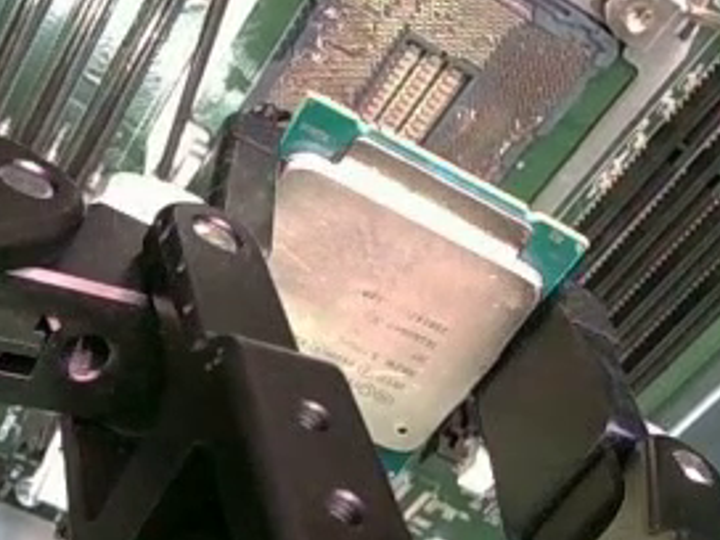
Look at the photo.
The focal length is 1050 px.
Question: The cpu located at (398, 297) is it farther from camera than pixel (395, 14)? Answer yes or no.
Answer: No

Question: Check if pixel (133, 146) is closer to camera than pixel (56, 183). Answer yes or no.
Answer: No

Question: From this vantage point, how far off is pixel (665, 107) (millimeters)? Leave out the unit.
Answer: 198

Question: distance from camera to pixel (247, 83) (millimeters)? Leave out the unit.
Answer: 192

Question: Say how far pixel (56, 183) is from the cpu located at (398, 297). (Unit: millimeters) Leave out the unit.
Answer: 57

Question: Is the separation between pixel (456, 19) and the camera under 300 millimeters? Answer yes or no.
Answer: Yes

